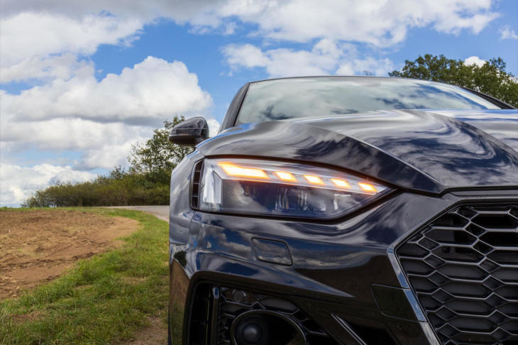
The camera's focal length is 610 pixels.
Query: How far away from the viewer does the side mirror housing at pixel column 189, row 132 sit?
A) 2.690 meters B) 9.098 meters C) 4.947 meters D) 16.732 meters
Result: A)
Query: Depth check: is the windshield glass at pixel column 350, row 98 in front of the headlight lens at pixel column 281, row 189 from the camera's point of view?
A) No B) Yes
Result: A)
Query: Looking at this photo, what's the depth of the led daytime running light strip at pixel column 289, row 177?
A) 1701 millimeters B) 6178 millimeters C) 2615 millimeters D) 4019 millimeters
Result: A)
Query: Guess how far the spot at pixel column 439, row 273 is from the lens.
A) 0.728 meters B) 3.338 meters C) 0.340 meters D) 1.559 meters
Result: D)
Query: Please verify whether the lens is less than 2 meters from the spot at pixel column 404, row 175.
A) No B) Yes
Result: B)
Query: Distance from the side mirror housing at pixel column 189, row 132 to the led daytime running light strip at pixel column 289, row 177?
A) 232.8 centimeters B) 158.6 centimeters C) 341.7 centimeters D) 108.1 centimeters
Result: D)
